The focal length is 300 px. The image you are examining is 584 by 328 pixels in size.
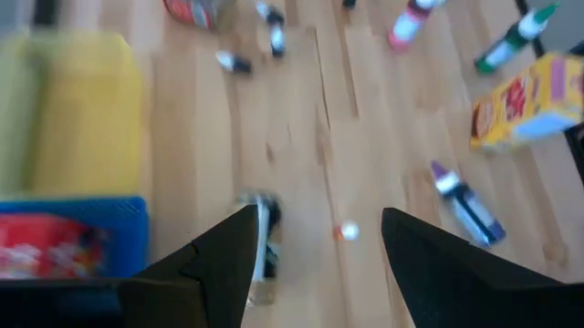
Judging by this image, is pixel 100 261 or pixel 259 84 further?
pixel 259 84

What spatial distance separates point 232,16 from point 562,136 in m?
0.53

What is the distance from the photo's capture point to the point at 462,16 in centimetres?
49.1

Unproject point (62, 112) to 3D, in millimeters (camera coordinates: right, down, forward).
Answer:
(-289, -69, 364)

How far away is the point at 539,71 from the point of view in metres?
0.33

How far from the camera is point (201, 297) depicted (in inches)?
2.28

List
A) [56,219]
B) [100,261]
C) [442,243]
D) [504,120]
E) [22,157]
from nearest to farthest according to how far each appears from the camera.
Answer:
[442,243]
[56,219]
[100,261]
[22,157]
[504,120]

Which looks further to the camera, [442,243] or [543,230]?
[543,230]

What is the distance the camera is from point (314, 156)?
389mm

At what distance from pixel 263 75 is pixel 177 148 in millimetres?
154

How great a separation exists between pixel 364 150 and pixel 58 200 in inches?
13.79

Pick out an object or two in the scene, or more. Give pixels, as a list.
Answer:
- jar [265,232]

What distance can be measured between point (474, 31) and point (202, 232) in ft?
1.73

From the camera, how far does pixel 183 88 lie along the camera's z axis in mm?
393

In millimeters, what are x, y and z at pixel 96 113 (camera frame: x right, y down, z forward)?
(-250, -69, 369)

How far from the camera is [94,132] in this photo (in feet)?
1.19

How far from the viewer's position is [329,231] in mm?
364

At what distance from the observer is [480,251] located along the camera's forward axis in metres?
0.07
